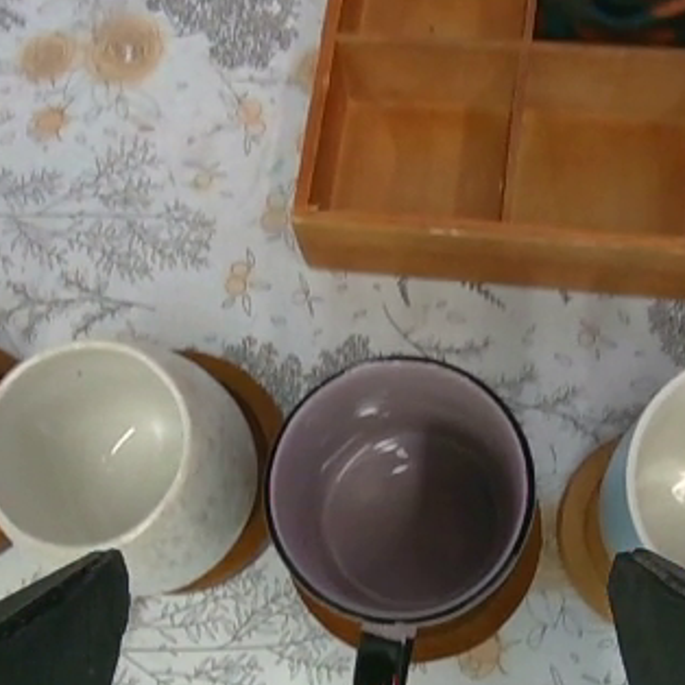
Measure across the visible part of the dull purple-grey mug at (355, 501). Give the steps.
Real size: about 8.6 cm
Edge pixels: (275, 440), (483, 599)
Size in pixels = sqrt((483 - 275)^2 + (599 - 440)^2) = 262 px
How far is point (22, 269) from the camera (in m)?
0.414
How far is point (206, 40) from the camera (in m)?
0.429
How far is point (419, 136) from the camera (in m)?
0.403
